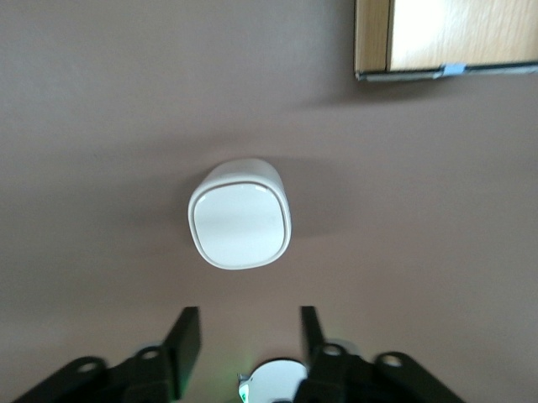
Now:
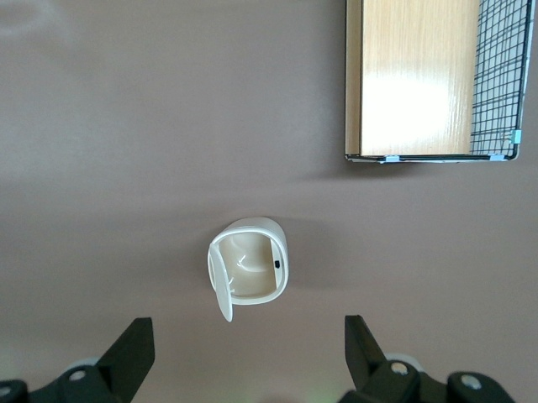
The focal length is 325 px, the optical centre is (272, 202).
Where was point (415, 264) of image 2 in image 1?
[433, 204]
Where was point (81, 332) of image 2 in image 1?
[50, 303]
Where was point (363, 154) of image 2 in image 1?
[392, 66]
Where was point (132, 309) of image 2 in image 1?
[106, 274]
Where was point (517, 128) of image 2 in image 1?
out of view
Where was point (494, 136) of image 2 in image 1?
out of view
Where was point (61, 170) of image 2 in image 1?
out of view
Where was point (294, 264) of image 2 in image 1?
[294, 211]
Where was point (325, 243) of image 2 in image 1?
[330, 185]
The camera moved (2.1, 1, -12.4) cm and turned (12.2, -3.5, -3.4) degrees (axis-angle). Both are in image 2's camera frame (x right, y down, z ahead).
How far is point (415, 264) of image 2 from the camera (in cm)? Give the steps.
Same point in image 1: (433, 204)
Lens distortion: small
Without the rotation = (433, 204) rotated by (-12.2, 3.5, 3.4) degrees = (461, 287)
Parallax in x = 461 - 415 = 46 px
Pixels from centre = 461 - 272 = 189 px
Depth = (focal length * move right - pixels from centre * move ahead) / parallax = (325 * 2.1 - 189 * (-12.4)) / 46 = (682.5 - (-2343.6)) / 46 = 3026.1 / 46 = 65.8 cm
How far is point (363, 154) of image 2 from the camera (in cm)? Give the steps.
Same point in image 1: (392, 66)
Lens distortion: small
Without the rotation = (392, 66) rotated by (-12.2, 3.5, 3.4) degrees = (413, 147)
Parallax in x = 413 - 363 = 50 px
Pixels from centre = 413 - 272 = 141 px
Depth = (focal length * move right - pixels from centre * move ahead) / parallax = (325 * 2.1 - 141 * (-12.4)) / 50 = (682.5 - (-1748.4)) / 50 = 2430.9 / 50 = 48.6 cm
